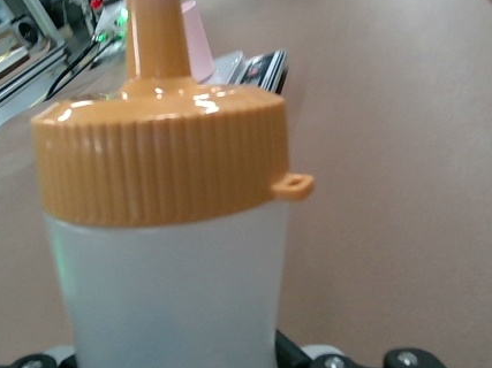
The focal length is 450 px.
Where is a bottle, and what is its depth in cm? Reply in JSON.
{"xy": [168, 185], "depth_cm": 9.0}
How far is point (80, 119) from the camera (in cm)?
9.2
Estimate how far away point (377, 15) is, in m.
0.594
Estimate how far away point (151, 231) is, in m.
0.092
